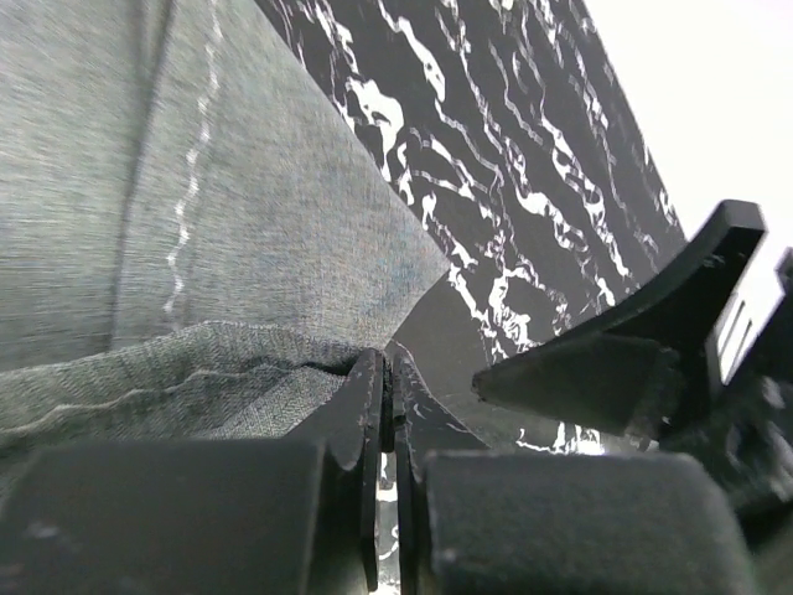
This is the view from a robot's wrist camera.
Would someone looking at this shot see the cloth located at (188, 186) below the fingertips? no
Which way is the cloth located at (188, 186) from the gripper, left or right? left
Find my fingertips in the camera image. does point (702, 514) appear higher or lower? lower
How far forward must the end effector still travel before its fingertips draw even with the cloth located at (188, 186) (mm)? 95
